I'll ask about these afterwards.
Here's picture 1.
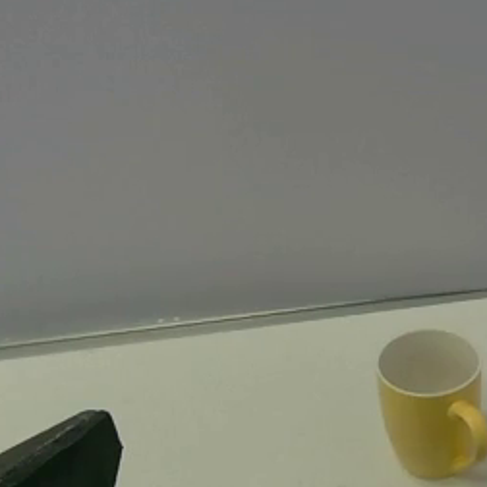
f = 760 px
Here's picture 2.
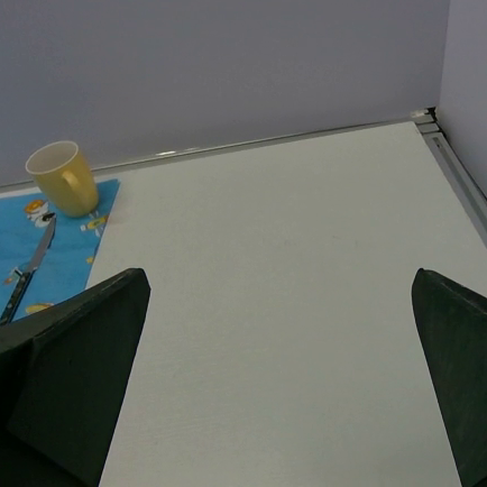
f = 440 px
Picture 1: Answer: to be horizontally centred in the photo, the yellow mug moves left.
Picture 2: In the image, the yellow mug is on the left.
